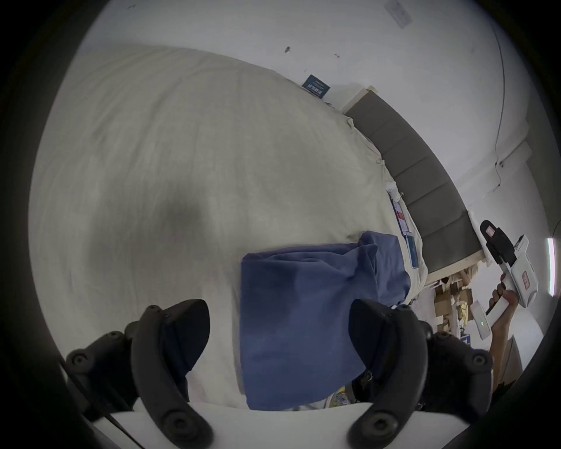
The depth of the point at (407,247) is 51.7 centimetres.
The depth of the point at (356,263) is 22.9 centimetres.
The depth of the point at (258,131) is 27.5 centimetres.
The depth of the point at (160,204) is 13.5 centimetres.
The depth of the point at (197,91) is 23.3 centimetres.
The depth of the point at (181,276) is 12.5 centimetres.
